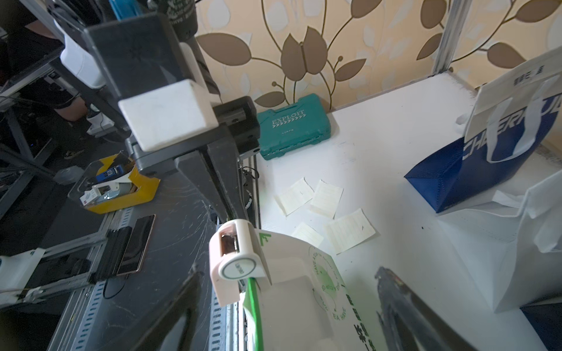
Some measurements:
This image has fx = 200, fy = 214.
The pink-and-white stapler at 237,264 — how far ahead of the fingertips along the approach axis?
around 3 cm
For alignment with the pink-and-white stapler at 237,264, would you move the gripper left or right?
left
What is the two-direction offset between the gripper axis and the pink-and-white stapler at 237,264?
left 3 cm, then down 2 cm
